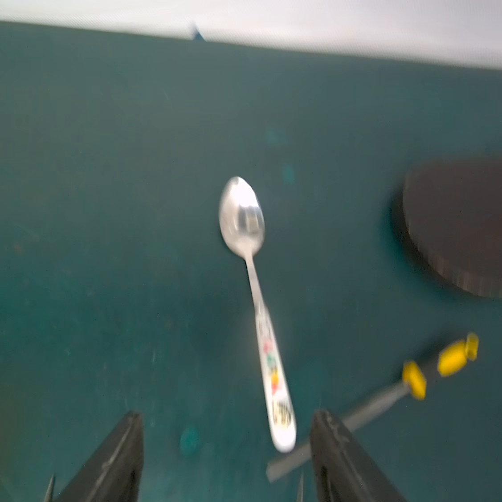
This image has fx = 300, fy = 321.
Checking alignment with the spoon located at x=253, y=286: does the arm go left or right?
=> Measured against the claw, the spoon located at x=253, y=286 lies right.
How far ahead, along the approach direction, is the spoon located at x=253, y=286 from the gripper fingers (m)?
=> The spoon located at x=253, y=286 lies ahead of the gripper tips, along the gripper axis, by 0.149 m.
